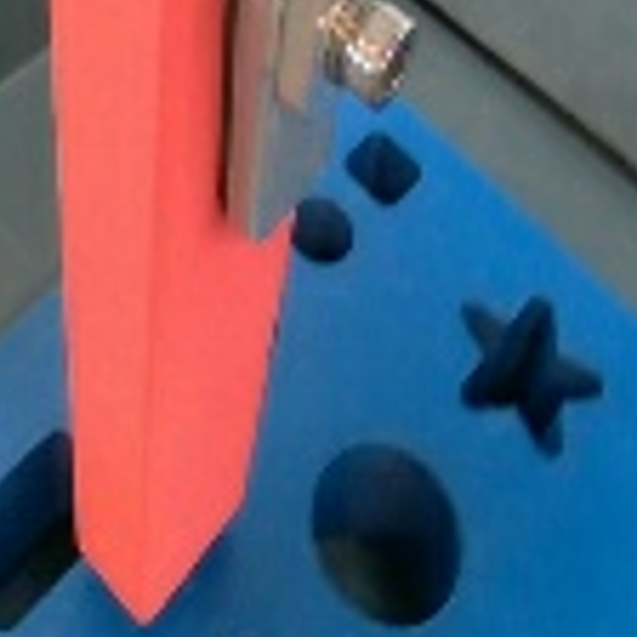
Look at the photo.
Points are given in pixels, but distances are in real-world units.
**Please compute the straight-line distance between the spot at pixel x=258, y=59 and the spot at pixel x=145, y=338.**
4.6 centimetres

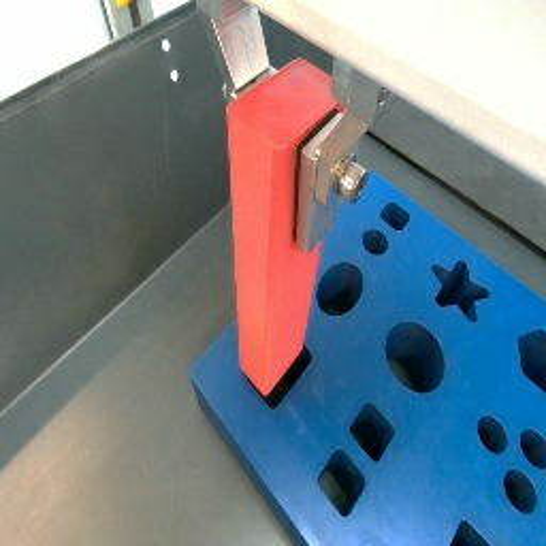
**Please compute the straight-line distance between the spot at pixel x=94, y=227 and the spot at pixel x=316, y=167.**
23.6 centimetres

